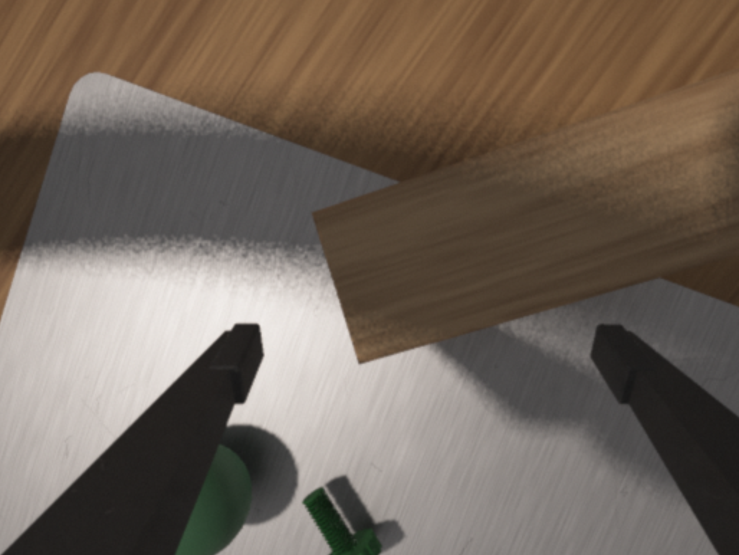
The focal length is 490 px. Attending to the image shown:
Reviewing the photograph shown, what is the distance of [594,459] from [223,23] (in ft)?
0.74

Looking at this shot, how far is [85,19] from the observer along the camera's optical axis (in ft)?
0.70

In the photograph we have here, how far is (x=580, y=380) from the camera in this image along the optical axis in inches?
7.12

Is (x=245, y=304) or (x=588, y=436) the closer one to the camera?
(x=588, y=436)

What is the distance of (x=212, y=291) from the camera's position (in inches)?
8.18

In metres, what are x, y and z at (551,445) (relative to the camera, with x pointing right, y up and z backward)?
(0.070, -0.065, -0.184)

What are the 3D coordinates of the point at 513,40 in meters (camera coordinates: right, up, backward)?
(0.055, 0.089, -0.182)

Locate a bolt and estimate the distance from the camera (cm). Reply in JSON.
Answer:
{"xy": [342, 542], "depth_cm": 18.5}

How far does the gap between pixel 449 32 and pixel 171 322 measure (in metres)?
0.16

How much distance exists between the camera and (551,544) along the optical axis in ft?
0.61

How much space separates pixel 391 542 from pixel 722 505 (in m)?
0.14

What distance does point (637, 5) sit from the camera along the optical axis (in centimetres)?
17.3

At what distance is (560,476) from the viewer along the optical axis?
0.18 meters

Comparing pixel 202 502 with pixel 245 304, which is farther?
pixel 245 304

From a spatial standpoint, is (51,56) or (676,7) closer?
(676,7)

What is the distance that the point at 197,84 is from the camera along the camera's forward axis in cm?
20.7

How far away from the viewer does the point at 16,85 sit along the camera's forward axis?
222 mm

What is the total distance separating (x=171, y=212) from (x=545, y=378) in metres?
0.17
